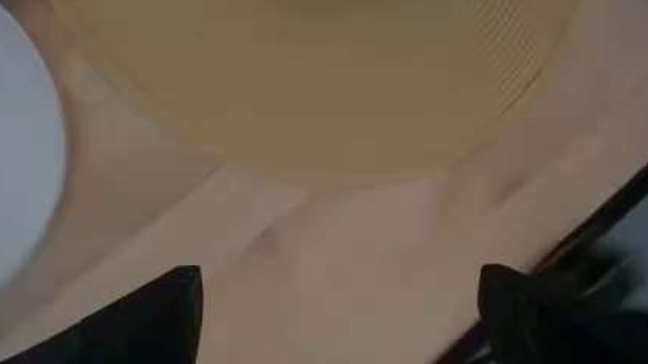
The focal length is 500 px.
Is the spot at pixel (34, 301) nearer the camera than the spot at pixel (168, 330), or is it the reverse?
A) the spot at pixel (34, 301)
B) the spot at pixel (168, 330)
B)
What is the direct line distance between the spot at pixel (520, 170) and the spot at pixel (168, 330)?
A) 0.702 m
B) 0.071 m
C) 0.153 m
D) 0.327 m
D)
Which is the closer of the two, the spot at pixel (68, 67) or the spot at pixel (323, 94)?
A) the spot at pixel (68, 67)
B) the spot at pixel (323, 94)
A)
